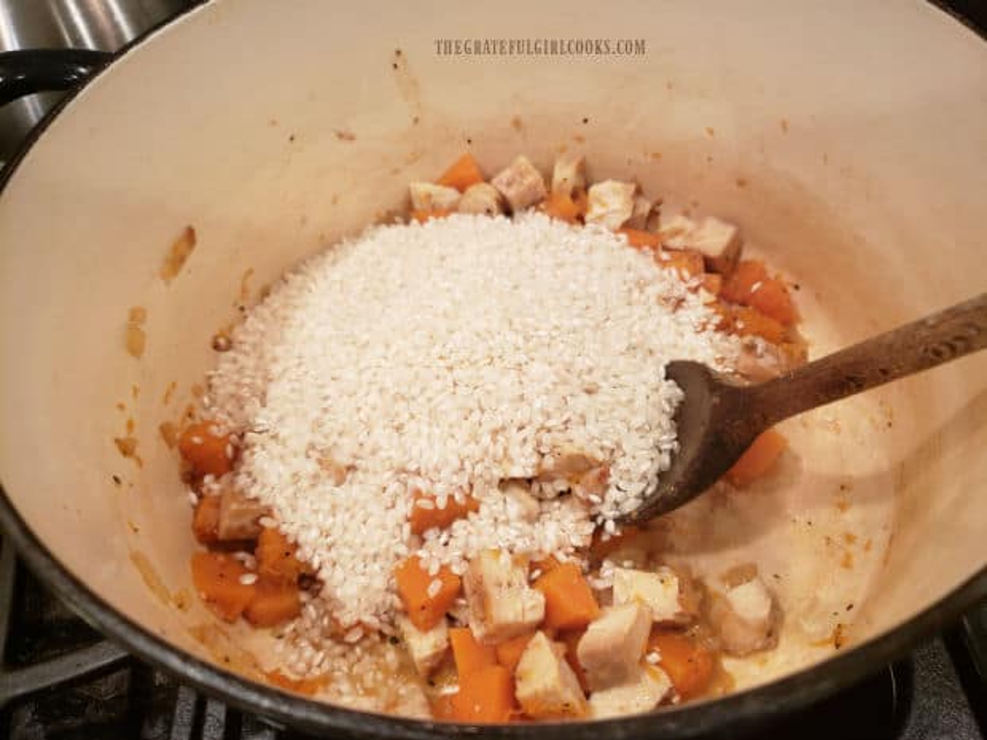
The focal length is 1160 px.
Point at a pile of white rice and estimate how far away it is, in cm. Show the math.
Pixel: (456, 390)
Edges: (241, 457), (709, 309)
Size in pixels = sqrt((709 - 241)**2 + (457 - 309)**2) = 491 px
Real size ~ 13.2 cm
Distance = focal length * real size / size in pixels = 1160 * 13.2 / 491 = 31.2 cm
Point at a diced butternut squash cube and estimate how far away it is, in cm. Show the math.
Pixel: (425, 592)
Edges: (406, 560), (441, 618)
Size in pixels = sqrt((441 - 406)**2 + (618 - 560)**2) = 68 px
Real size ~ 1.7 cm
Distance = focal length * real size / size in pixels = 1160 * 1.7 / 68 = 29.0 cm
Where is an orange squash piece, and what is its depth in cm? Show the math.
Pixel: (760, 292)
Edges: (734, 272), (796, 317)
Size in pixels = sqrt((796 - 734)**2 + (317 - 272)**2) = 77 px
Real size ~ 2.3 cm
Distance = focal length * real size / size in pixels = 1160 * 2.3 / 77 = 34.6 cm
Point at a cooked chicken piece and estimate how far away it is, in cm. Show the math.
Pixel: (500, 597)
Edges: (484, 551), (513, 635)
Size in pixels = sqrt((513 - 484)**2 + (635 - 551)**2) = 89 px
Real size ~ 2.1 cm
Distance = focal length * real size / size in pixels = 1160 * 2.1 / 89 = 27.4 cm
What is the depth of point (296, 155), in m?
0.345
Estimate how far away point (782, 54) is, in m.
0.325
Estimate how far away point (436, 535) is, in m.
0.299
